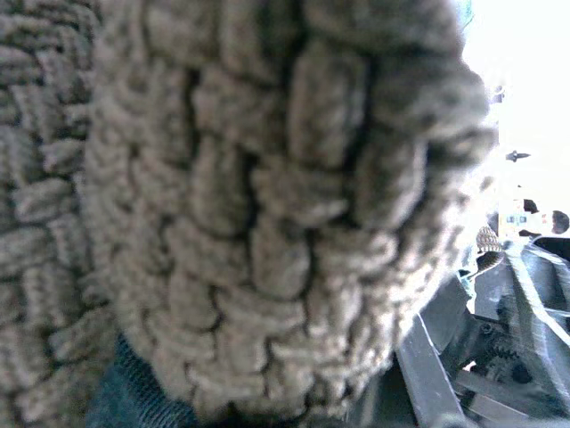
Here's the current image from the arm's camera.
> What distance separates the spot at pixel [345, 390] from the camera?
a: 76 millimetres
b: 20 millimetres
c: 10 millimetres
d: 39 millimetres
a: 76 millimetres
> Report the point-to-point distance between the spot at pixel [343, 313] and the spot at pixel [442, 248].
26 millimetres
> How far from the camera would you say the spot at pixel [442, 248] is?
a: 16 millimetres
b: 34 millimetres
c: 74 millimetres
c: 74 millimetres
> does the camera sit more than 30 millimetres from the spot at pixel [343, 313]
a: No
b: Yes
b: Yes
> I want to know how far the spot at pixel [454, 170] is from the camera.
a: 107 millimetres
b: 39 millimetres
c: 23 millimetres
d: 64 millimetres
d: 64 millimetres
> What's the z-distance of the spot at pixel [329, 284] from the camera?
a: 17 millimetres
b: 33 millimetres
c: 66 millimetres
c: 66 millimetres
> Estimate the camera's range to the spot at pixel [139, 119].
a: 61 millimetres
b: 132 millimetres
a: 61 millimetres
